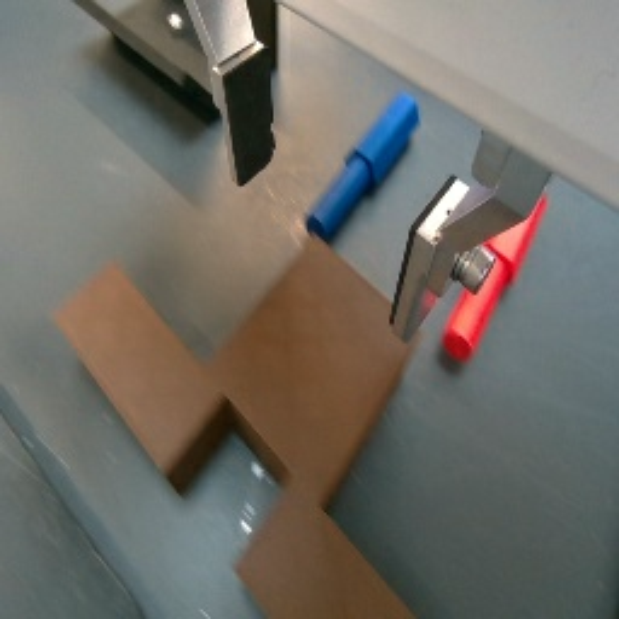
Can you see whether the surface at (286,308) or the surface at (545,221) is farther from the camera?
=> surface at (545,221)
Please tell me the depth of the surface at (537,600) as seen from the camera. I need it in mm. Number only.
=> 148
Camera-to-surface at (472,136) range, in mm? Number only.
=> 258
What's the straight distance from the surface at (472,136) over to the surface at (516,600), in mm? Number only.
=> 210
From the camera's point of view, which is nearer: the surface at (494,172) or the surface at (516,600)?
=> surface at (494,172)
